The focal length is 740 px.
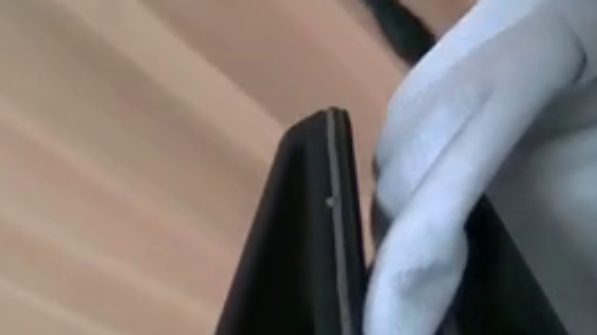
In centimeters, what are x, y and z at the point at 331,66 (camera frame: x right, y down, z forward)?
(3.6, -11.7, 84.7)

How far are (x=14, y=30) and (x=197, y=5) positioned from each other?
0.191 meters

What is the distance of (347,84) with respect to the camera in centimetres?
86.9

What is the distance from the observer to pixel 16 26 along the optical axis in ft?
2.484

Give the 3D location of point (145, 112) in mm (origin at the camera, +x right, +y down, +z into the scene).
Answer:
(-180, -65, 861)

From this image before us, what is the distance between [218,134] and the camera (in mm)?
902

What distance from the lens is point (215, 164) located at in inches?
36.98

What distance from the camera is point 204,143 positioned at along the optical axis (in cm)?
90.9

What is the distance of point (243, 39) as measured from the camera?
2.631ft

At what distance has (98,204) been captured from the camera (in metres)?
0.968

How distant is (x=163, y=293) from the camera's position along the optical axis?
113.0 cm

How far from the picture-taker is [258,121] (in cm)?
89.0

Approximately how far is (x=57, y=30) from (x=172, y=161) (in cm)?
22.9

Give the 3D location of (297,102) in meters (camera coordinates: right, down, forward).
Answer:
(-0.003, -0.077, 0.876)
